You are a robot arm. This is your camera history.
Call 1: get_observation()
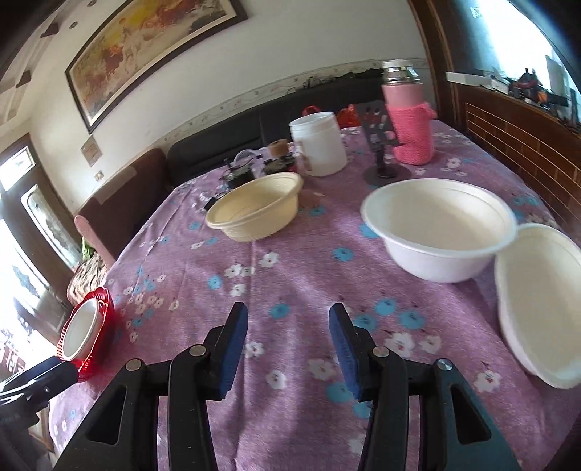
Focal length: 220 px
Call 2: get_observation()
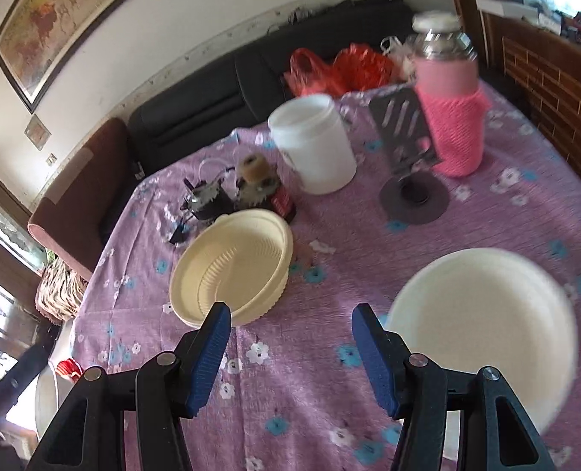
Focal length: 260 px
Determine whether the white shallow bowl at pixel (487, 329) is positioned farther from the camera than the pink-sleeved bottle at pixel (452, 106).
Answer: No
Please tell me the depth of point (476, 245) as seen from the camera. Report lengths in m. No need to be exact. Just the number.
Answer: 0.21
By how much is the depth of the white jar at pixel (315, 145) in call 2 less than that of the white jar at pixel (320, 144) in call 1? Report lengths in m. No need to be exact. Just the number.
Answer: 0.07
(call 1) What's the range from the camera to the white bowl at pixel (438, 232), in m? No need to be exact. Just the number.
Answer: 0.20
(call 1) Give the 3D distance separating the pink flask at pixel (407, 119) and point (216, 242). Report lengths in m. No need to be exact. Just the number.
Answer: 0.37
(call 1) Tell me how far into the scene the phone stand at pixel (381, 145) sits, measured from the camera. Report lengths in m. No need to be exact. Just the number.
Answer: 0.29
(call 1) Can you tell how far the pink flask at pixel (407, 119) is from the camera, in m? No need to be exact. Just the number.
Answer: 0.27
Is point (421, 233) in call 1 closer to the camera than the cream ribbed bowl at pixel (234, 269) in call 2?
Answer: Yes
